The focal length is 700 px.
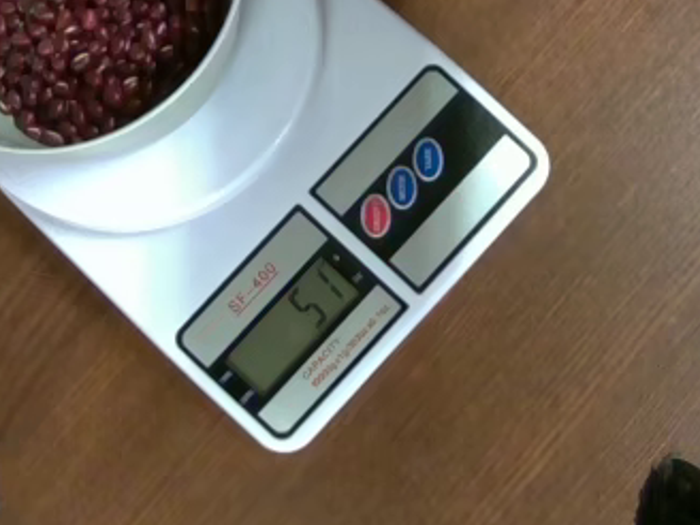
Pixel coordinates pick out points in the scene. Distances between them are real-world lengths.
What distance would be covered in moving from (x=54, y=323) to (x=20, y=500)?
7.0 centimetres

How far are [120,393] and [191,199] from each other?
88 millimetres

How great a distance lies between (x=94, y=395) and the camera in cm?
27.3

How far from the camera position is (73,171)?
0.240m

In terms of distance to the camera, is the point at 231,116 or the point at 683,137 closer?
the point at 231,116

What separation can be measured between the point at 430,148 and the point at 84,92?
0.124 meters

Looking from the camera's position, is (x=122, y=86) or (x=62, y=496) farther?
(x=62, y=496)

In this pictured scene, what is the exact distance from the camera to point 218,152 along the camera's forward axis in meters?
0.240

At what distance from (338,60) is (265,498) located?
0.552ft

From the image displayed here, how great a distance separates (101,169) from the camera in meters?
0.238

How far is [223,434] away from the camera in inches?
10.58

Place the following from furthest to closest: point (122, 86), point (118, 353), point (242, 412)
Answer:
point (118, 353), point (242, 412), point (122, 86)

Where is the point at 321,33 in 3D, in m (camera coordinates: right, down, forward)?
(-0.011, -0.085, 0.255)

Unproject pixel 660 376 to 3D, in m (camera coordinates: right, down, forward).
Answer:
(0.116, 0.043, 0.264)

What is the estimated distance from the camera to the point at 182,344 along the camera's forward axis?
0.251 meters

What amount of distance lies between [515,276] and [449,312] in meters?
0.029

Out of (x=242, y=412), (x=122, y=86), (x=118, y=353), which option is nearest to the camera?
(x=122, y=86)

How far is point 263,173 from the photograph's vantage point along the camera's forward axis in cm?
25.4

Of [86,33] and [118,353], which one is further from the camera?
[118,353]

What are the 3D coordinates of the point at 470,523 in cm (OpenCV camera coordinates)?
(4.5, 9.7, 26.1)

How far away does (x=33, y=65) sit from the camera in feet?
0.768

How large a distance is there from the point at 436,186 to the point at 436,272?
32mm

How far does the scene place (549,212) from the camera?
0.273 m
